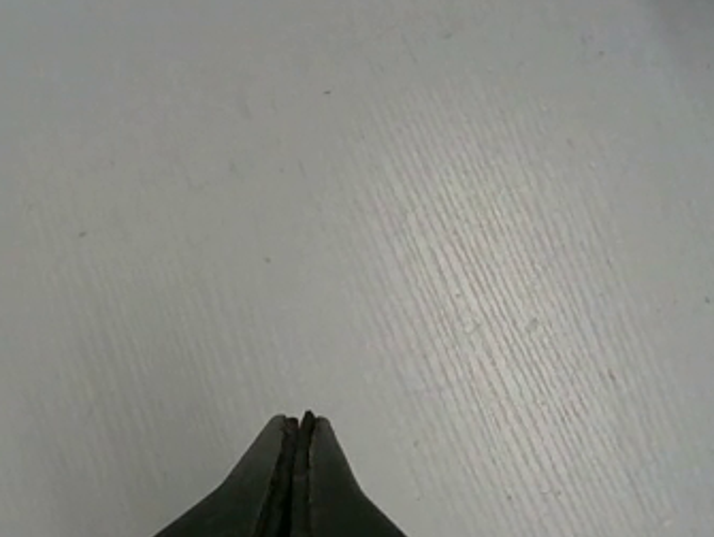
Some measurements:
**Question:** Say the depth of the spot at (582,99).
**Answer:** 324 mm, roughly.

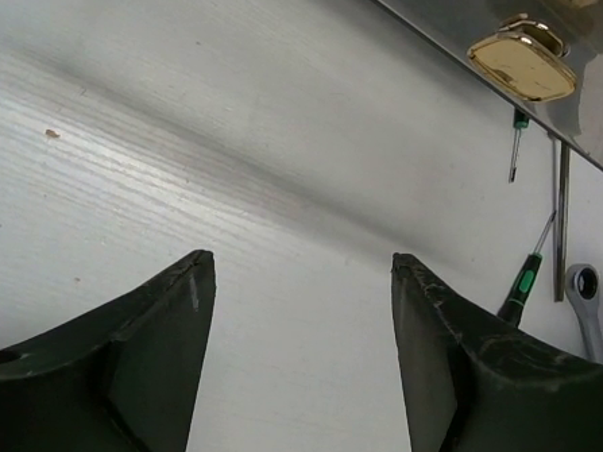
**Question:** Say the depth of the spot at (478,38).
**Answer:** 190 mm, roughly.

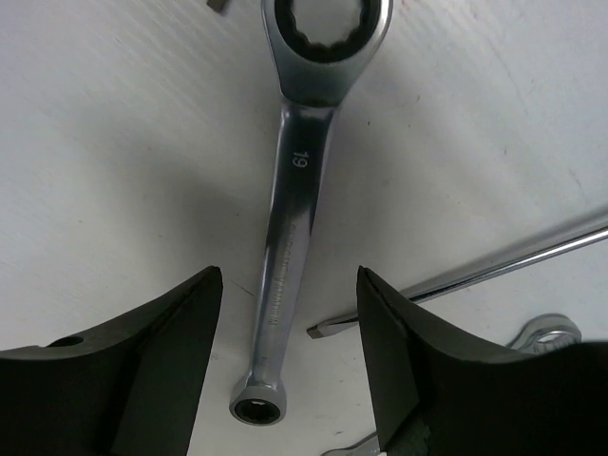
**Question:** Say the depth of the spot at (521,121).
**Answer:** 124 mm, roughly.

